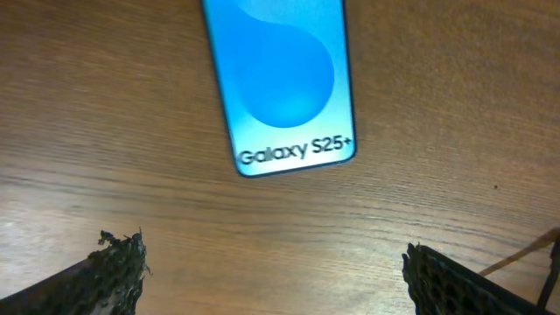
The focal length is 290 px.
Could you estimate how far the phone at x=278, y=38 is from the fingertips of the gripper? Answer in centimetres. Answer in JSON.
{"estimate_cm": 11.7}
